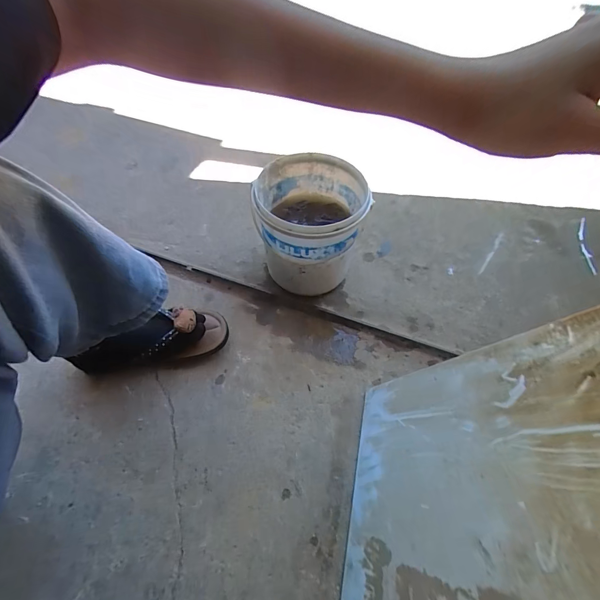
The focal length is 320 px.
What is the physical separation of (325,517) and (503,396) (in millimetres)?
287

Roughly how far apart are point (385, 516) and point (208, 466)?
247 millimetres

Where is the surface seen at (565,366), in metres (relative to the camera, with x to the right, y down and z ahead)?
(0.209, 0.052, 0.251)

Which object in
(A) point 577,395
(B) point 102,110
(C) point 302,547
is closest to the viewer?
(A) point 577,395

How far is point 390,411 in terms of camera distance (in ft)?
1.427

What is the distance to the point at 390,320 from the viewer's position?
596 millimetres

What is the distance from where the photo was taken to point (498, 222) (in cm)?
75.2

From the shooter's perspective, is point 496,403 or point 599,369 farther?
point 496,403

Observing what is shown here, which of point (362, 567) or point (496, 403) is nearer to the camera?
point (496, 403)

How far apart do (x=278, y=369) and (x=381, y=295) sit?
0.822 ft

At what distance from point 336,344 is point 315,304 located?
9.0cm

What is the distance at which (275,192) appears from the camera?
577 millimetres

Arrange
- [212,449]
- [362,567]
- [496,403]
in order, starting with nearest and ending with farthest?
[496,403]
[362,567]
[212,449]

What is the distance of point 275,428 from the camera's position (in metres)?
0.486

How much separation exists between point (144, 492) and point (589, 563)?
476mm

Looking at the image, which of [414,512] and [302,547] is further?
[302,547]

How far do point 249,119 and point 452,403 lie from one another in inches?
31.07

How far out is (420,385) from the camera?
399 millimetres

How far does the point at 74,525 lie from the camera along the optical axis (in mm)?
422

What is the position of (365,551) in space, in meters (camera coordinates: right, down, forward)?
(0.076, 0.294, 0.372)

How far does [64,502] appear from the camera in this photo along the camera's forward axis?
437mm

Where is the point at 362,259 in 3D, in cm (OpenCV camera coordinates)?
(13.2, -8.7, 67.6)

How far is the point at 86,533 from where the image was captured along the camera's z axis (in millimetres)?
416
